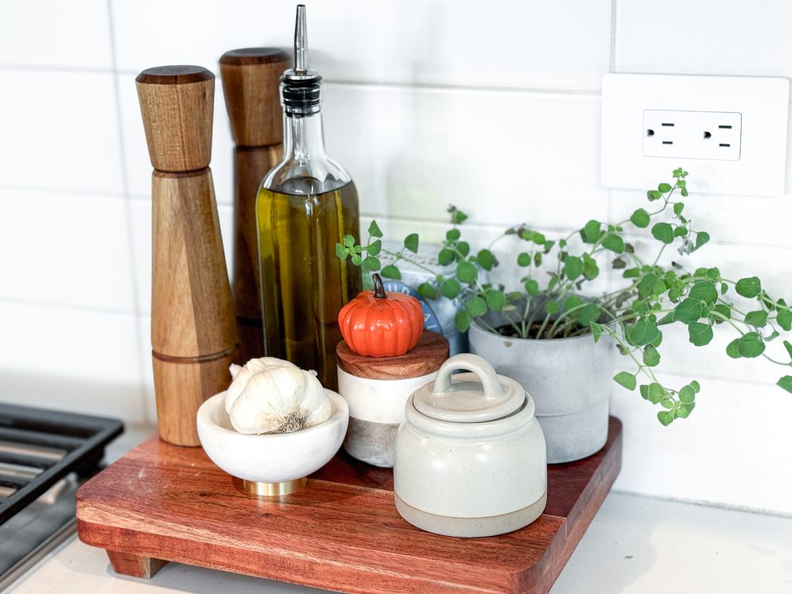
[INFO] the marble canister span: 8.4 centimetres.
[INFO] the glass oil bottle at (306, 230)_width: 5.9 centimetres.
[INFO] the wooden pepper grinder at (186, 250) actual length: 22.6 centimetres.
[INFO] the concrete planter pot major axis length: 9.7 centimetres.
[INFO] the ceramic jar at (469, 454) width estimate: 8.0 centimetres.
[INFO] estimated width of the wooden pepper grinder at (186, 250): 4.2 centimetres.
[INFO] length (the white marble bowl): 7.9 centimetres.
